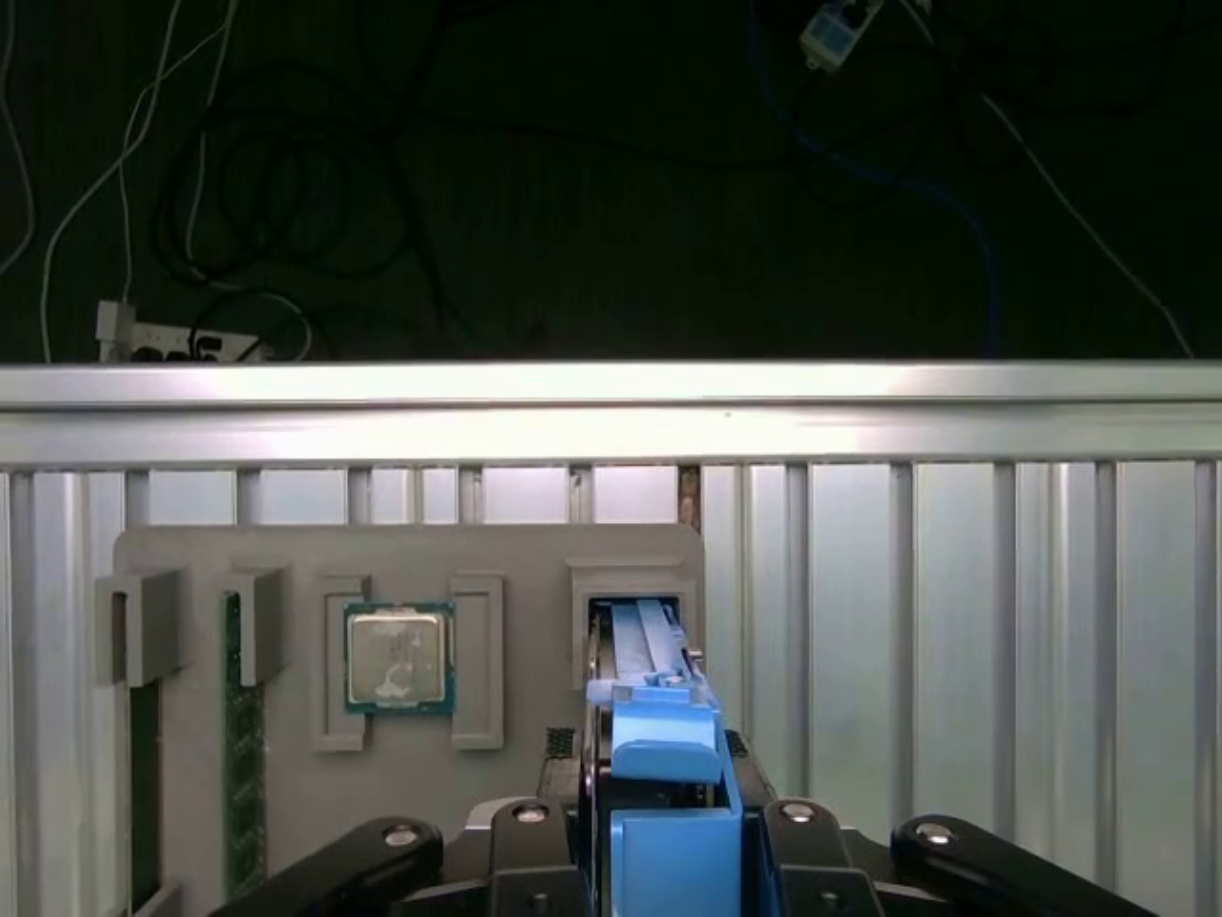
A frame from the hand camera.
From the camera's angle, does the power strip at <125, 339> head right if it's pushed away from the processor chip at <401, 673>? no
If a detector's box for the power strip landed squarely on the processor chip at <401, 673>, is the box displaced to the right or left of where it belongs? right
Making a collage where they overlap and the real depth order is kept, which of the processor chip at <401, 673> or the power strip goes behind? the power strip
If an editor dragged the two together until they overlapped, respecting occlusion by depth, which of the power strip or the processor chip at <401, 673> would stay fully visible? the processor chip
